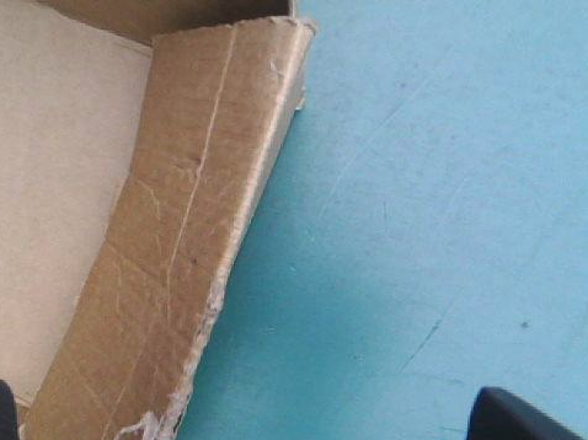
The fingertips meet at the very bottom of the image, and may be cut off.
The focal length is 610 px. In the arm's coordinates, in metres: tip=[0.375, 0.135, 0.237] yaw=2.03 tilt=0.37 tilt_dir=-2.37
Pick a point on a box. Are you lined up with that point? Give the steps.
Box: at (4, 119)
Going straight down, the gripper lands at: (277, 335)
Error right in the image ≈ -0.126 m
Error up in the image ≈ 0.096 m
Image right, in the arm's axes = (cos(yaw), sin(yaw)) = (cos(2.03), sin(2.03)) = (-0.443, 0.896)
Image up, in the arm's axes = (-sin(yaw), cos(yaw)) = (-0.896, -0.443)
Move = error right * image right + error up * image up = -0.126 * (-0.443, 0.896) + 0.096 * (-0.896, -0.443) = (-0.030, -0.155) m
Target = tip + move = (0.375, 0.135) + (-0.030, -0.155) = (0.345, -0.020) m
Distance to move = sqrt((-0.030)^2 + (-0.155)^2) = 0.158 m
Lined up (within 0.02 m)? 0.158 >= 0.02, so no
